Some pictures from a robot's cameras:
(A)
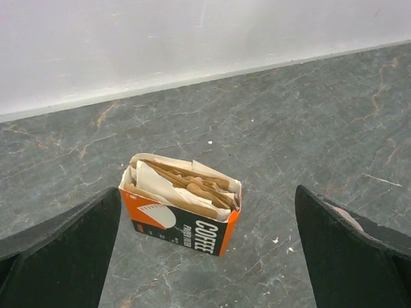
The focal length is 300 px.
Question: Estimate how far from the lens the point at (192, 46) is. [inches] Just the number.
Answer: 23

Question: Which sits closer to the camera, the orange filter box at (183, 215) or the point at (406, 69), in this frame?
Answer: orange filter box at (183, 215)

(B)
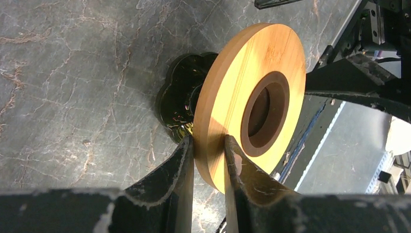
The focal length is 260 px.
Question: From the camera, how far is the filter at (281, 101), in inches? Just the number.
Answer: 7

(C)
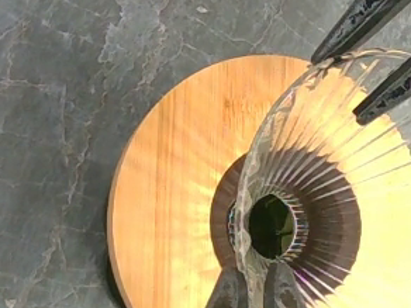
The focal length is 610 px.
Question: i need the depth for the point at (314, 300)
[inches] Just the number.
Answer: 8

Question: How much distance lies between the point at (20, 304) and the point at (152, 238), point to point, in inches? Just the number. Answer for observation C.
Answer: 4

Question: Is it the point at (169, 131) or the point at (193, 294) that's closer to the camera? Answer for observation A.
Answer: point at (193, 294)

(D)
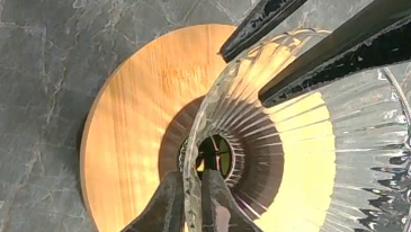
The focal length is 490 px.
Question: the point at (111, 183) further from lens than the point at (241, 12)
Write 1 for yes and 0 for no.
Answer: 0

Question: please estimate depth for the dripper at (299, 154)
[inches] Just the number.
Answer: 8

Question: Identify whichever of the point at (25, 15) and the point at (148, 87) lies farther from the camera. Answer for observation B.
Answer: point at (148, 87)

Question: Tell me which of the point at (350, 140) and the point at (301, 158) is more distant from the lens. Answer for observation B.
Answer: point at (350, 140)

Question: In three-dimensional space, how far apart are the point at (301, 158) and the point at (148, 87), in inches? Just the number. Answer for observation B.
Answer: 12

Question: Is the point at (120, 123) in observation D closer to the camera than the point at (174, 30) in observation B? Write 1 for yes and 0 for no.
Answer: 1

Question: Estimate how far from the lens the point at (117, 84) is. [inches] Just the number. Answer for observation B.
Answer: 8

